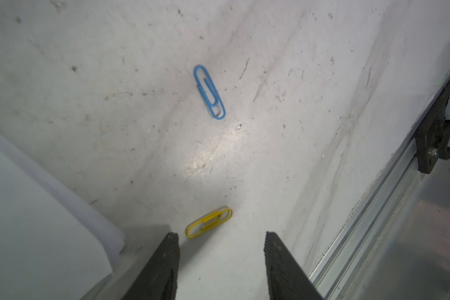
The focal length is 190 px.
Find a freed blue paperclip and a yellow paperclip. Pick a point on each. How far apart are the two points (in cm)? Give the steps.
Freed blue paperclip: at (207, 79), depth ~ 9.6 cm
Yellow paperclip: at (215, 217), depth ~ 10.8 cm
Difference in the image plane ~ 7.0 cm
Depth difference = 10.8 - 9.6 = 1.2 cm
Distance = sqrt(difference in the image plane**2 + depth difference**2) = sqrt(7.0**2 + 1.2**2) = 7.1 cm
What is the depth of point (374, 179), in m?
0.209
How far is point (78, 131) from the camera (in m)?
0.072
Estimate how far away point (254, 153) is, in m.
0.118
